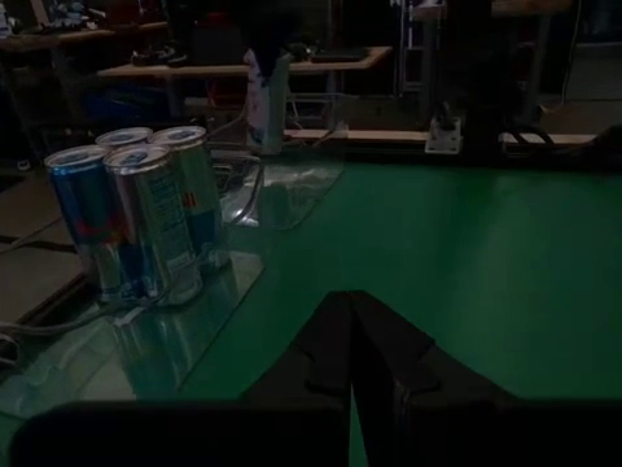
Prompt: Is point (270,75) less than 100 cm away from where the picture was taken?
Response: yes

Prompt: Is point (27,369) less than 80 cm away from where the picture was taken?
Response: yes

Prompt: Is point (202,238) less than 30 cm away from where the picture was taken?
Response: no

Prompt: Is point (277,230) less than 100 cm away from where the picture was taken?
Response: yes

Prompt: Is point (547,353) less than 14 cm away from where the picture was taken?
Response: no

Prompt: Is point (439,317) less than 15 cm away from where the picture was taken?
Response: no

